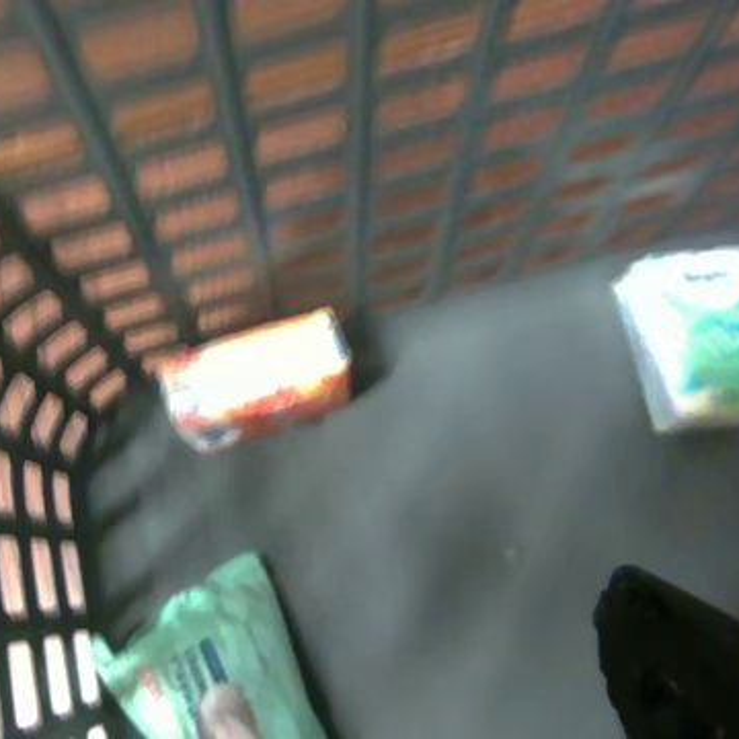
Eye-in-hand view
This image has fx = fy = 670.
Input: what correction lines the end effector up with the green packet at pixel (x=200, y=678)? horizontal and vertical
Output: 1.0 inches left / 5.4 inches down
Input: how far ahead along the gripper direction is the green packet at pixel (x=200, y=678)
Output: about 3.9 inches
